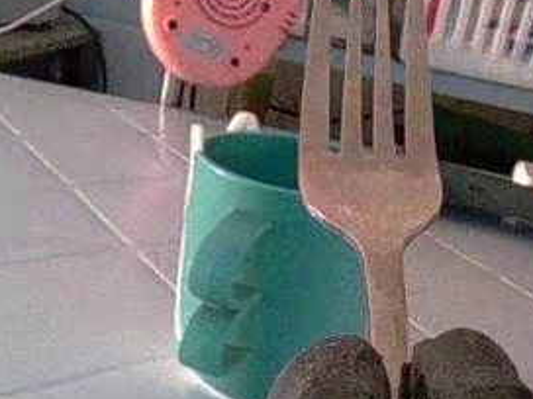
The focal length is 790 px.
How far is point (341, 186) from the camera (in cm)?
12.8
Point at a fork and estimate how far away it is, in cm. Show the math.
Position in the image: (373, 192)
Endpoints: (300, 181), (438, 168)
Size in the image = sqrt((438 - 300)^2 + (181 - 168)^2) = 139 px
Real size: about 2.3 cm
Distance = focal length * real size / size in the image = 790 * 2.3 / 139 = 13.1 cm
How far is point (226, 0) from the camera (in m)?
0.69
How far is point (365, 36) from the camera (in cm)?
14.3
